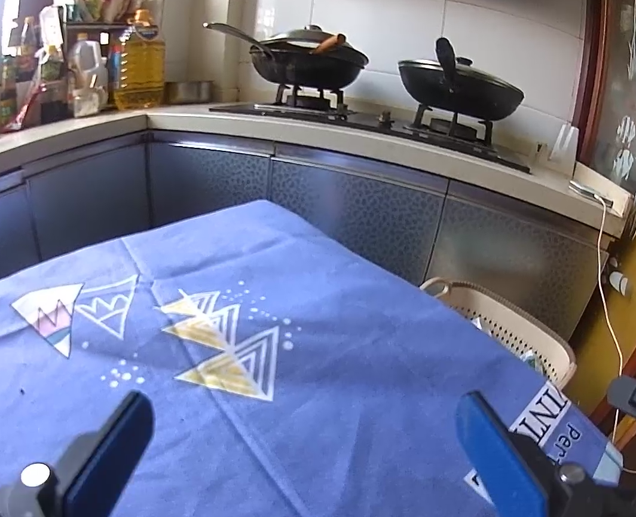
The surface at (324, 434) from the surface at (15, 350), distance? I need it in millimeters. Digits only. 285
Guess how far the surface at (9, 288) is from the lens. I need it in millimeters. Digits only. 307
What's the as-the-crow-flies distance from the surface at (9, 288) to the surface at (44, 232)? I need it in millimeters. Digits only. 432
